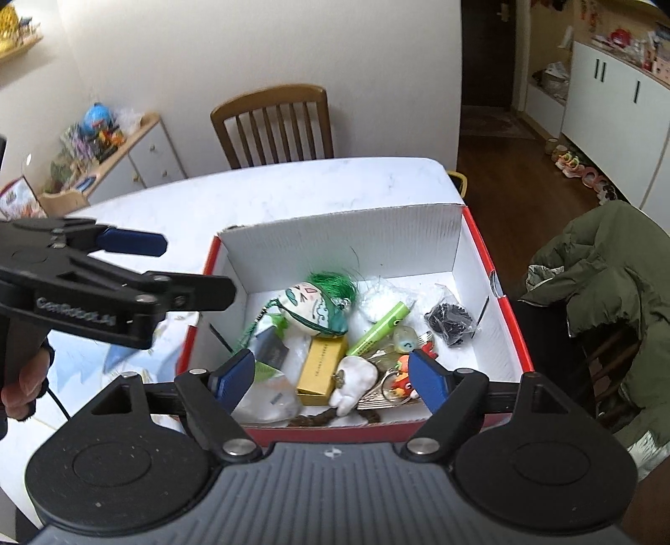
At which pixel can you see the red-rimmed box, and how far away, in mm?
(478, 252), 275 mm

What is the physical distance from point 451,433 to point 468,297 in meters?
0.291

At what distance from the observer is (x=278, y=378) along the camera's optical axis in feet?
0.949

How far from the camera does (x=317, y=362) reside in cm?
30.0

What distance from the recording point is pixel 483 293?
10.74 inches

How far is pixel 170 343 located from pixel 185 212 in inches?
11.89

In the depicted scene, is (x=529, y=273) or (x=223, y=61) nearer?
(x=529, y=273)

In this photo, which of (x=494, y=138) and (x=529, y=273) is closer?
(x=529, y=273)

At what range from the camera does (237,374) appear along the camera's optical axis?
0.339 ft

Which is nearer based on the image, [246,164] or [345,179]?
[345,179]

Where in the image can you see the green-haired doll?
[316, 308]

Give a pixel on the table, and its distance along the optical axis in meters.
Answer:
(293,189), 0.557 meters

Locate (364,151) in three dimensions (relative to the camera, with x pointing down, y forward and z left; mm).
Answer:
(-561, 1283, -146)

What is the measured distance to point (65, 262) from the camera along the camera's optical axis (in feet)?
0.309

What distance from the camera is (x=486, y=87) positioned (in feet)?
7.314

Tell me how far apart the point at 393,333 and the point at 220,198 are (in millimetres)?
441

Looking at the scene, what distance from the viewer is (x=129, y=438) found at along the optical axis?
0.166 feet

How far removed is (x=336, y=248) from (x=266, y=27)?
105.1 cm

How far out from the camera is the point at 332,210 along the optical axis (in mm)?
499

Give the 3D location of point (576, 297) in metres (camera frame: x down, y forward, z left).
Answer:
(0.037, 0.535, -0.539)
